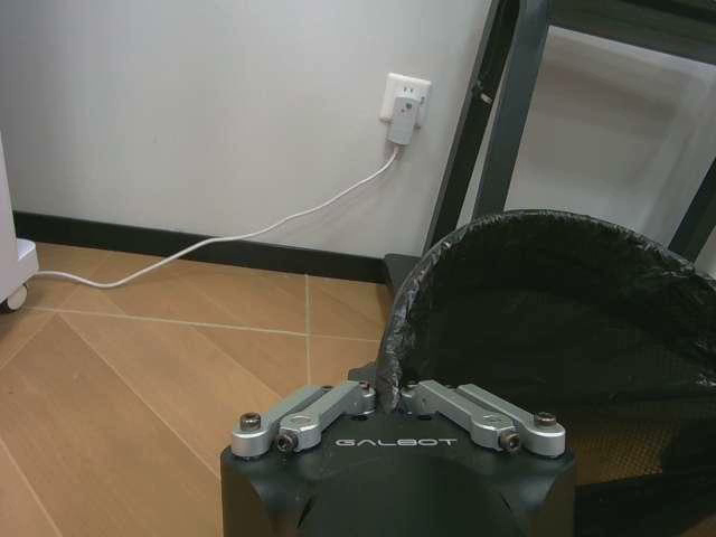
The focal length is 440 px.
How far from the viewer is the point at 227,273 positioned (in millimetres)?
912

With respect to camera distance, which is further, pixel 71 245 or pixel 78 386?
pixel 71 245

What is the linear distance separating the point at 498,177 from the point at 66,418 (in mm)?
643

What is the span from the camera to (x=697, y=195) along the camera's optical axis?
88.0 centimetres

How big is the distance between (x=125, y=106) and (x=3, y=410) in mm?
539

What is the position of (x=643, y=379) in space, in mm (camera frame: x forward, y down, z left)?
(249, 59, -161)

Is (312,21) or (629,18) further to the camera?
(312,21)

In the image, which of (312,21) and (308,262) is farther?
(308,262)

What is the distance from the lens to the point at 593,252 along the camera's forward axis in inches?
9.85

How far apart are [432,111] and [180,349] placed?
0.63 meters

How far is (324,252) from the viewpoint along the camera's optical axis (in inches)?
37.76

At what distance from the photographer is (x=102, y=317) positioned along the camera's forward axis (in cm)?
70.5

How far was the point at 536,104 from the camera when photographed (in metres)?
0.87

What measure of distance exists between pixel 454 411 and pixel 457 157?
696mm

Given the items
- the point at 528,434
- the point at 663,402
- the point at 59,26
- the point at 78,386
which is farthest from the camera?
the point at 59,26

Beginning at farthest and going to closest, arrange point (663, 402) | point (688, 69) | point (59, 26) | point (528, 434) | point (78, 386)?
point (688, 69) > point (59, 26) > point (78, 386) > point (663, 402) > point (528, 434)

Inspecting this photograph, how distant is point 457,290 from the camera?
9.91 inches

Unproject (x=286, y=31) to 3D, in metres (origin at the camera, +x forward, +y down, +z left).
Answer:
(0.764, -0.429, 0.131)

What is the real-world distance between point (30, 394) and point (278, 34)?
66.8 centimetres

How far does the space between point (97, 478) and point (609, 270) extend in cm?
52.0

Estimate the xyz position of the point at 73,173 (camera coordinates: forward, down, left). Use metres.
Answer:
(0.830, -0.196, 0.550)

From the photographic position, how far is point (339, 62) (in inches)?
31.34

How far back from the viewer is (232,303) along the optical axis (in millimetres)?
814
